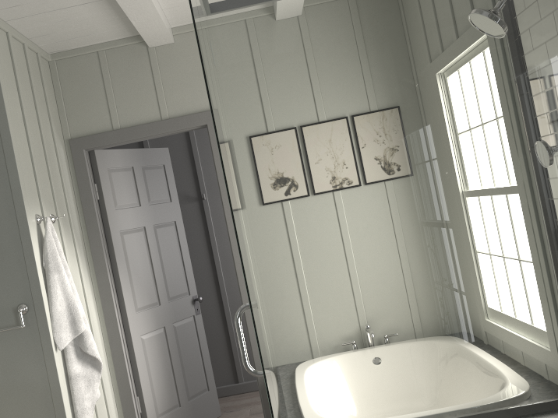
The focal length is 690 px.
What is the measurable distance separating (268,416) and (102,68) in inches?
99.8

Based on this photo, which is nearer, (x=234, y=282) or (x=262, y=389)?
(x=262, y=389)

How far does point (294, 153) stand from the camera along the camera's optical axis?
1.65 metres

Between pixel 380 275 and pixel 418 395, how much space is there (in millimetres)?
296

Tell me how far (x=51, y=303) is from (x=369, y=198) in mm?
2406

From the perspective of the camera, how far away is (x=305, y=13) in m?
1.65

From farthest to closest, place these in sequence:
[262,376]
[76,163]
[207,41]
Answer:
[76,163], [262,376], [207,41]

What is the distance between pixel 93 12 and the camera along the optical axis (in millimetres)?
3879

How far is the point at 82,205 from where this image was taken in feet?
14.7

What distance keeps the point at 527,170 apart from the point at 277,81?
0.62m

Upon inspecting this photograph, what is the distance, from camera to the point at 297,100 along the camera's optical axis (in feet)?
5.40

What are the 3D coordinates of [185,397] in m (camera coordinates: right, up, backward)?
(-0.68, -1.36, -4.91)

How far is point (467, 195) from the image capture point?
1653 millimetres

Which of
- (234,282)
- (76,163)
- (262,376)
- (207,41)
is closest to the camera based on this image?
(207,41)

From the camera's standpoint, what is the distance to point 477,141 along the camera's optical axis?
1654 mm

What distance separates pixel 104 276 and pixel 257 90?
3129 mm

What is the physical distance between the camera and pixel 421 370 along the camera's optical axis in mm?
1649

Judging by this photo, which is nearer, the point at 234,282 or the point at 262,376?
the point at 262,376

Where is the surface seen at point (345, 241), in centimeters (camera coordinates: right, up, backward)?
(16, -8, -165)

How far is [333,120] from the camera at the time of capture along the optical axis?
1.65 meters

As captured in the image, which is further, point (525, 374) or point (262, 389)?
point (262, 389)

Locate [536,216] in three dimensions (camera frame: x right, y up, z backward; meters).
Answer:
(0.60, -0.02, -1.66)

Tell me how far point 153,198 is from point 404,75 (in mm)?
3567
